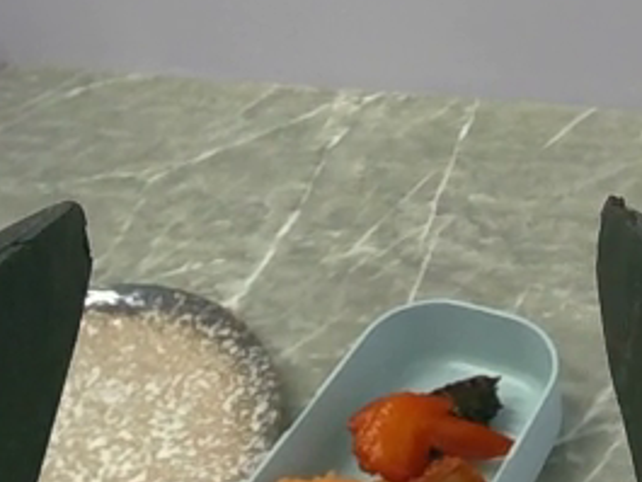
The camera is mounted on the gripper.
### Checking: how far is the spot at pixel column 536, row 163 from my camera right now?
65.5 centimetres

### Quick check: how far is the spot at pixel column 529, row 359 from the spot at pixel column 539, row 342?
1.6 centimetres

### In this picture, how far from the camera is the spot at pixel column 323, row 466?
46.0 centimetres

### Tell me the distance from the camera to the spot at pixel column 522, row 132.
69.1 centimetres

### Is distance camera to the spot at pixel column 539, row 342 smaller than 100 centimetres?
yes

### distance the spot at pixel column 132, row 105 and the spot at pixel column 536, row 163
39.1 centimetres

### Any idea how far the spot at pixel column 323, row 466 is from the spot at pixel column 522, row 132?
32.9 centimetres

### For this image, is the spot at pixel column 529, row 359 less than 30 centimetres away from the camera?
no

